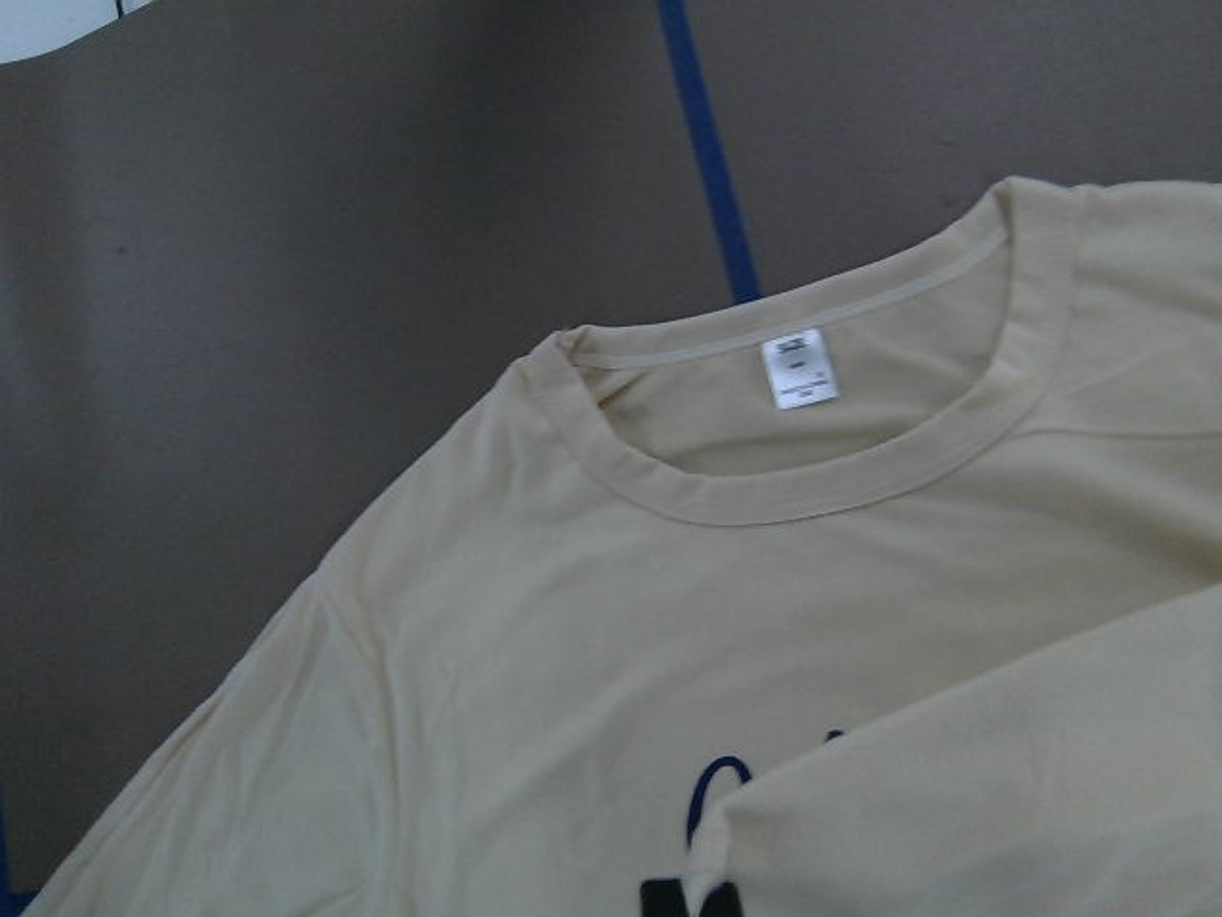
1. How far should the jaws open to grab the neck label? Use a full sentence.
The true width of the neck label is 22 millimeters.
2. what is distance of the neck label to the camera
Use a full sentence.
The camera is separated from the neck label by 312 millimeters.
